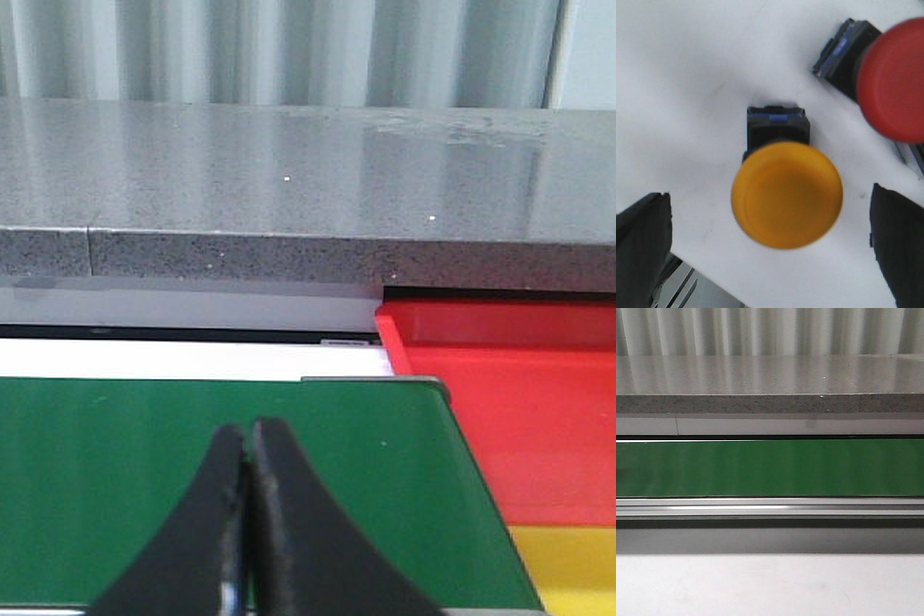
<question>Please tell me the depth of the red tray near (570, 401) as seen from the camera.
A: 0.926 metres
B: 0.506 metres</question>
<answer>B: 0.506 metres</answer>
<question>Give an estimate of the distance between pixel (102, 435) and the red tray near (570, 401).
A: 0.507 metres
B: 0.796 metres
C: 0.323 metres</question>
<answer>C: 0.323 metres</answer>
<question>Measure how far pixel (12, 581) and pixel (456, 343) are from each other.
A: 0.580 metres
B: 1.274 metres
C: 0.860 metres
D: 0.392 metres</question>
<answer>D: 0.392 metres</answer>
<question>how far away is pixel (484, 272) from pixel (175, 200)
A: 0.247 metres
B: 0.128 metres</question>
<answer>A: 0.247 metres</answer>
